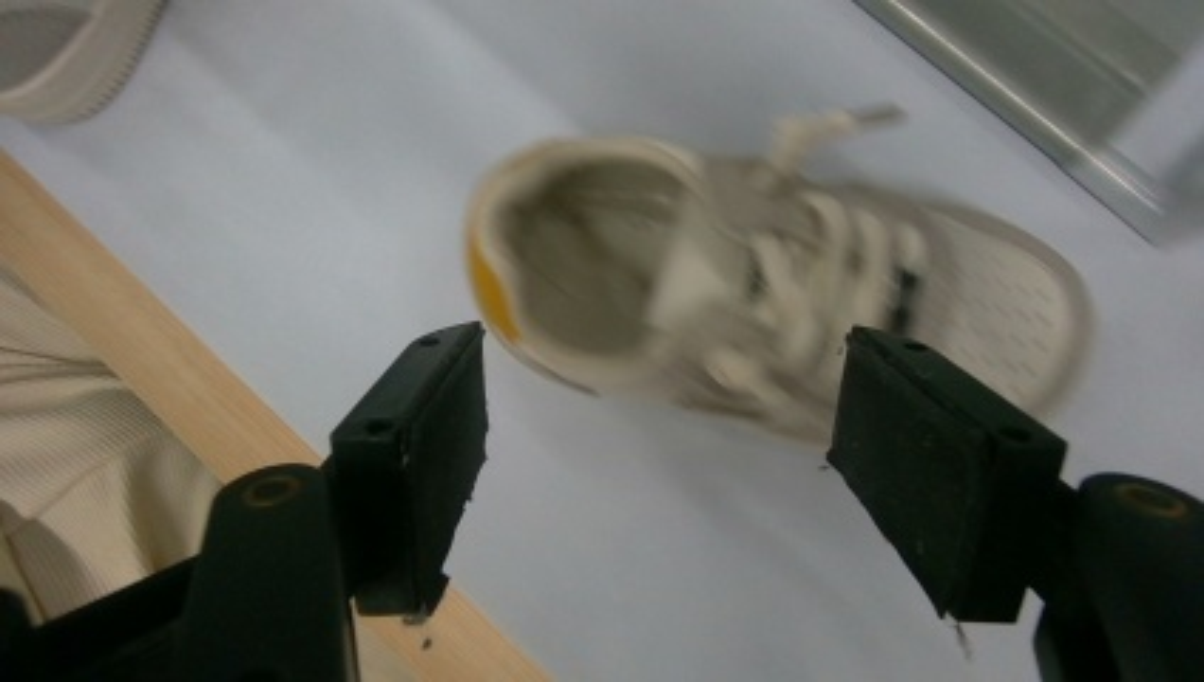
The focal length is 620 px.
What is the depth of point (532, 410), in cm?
19.6
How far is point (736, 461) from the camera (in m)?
0.190
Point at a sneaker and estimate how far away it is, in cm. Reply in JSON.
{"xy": [682, 271], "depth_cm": 13.8}
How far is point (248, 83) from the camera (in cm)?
20.6
